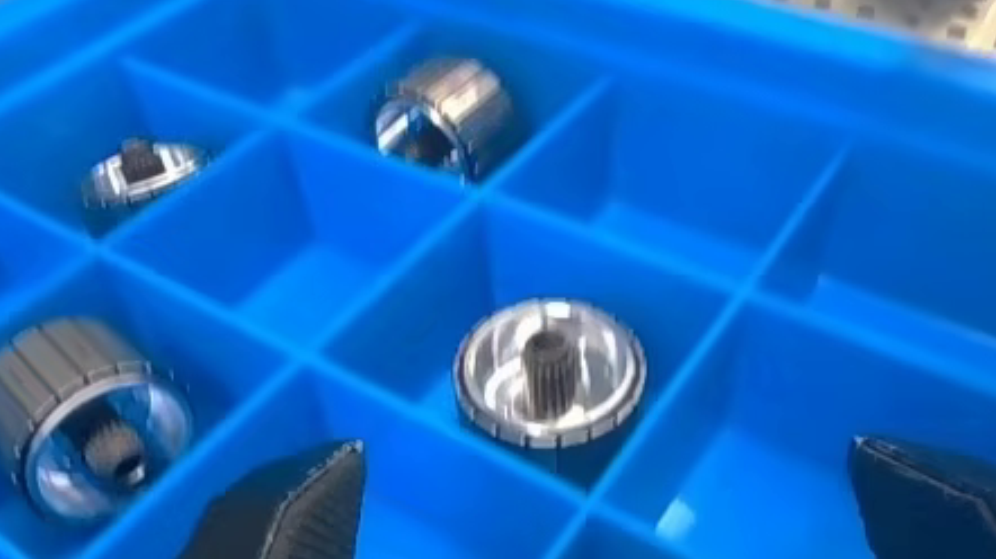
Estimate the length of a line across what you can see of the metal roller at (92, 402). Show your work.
Actual size ≈ 3.0 cm
Endpoints: (7, 471), (145, 361)
Size in the image = √((145 - 7)² + (471 - 361)²) = 176 px
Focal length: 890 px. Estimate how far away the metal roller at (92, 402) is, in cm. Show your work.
Distance = focal length × actual size / size in the image = 890 × 3.0 / 176 = 15.2 cm
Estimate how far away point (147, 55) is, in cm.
22.1
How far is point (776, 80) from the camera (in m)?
0.177
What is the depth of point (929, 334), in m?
0.186
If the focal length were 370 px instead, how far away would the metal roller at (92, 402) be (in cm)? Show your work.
Distance = focal length × actual size / size in the image = 370 × 3.0 / 176 = 6.3 cm
